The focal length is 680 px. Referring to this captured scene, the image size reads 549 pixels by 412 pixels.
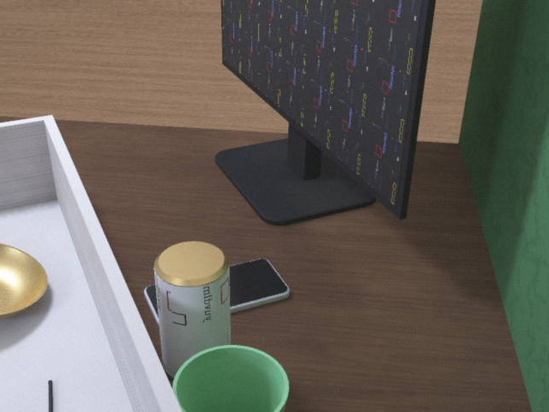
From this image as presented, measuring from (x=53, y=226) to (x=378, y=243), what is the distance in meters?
0.410

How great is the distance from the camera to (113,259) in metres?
0.600

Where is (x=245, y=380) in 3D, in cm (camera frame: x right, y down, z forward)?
(-2.4, 14.4, 56.3)

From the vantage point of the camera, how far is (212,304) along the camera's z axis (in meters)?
0.590

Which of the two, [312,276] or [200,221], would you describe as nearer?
[312,276]

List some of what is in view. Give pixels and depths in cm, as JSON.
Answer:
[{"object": "can", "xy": [191, 301], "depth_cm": 58.1}, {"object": "monitor", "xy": [328, 101], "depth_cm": 82.1}]

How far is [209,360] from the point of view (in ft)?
1.808

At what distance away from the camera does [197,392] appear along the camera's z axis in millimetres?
552

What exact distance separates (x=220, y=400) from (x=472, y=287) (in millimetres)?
343

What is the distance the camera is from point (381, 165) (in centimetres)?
74.0

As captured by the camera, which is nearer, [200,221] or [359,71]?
[359,71]

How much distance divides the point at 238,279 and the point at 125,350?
0.712 ft

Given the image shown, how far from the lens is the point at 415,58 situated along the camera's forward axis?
0.646m

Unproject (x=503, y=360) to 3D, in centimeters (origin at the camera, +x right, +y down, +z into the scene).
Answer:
(22.4, 15.0, 67.4)

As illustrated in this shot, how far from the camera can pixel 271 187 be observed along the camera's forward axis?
3.084ft

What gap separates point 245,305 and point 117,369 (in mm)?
152

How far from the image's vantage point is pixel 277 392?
53.8 cm
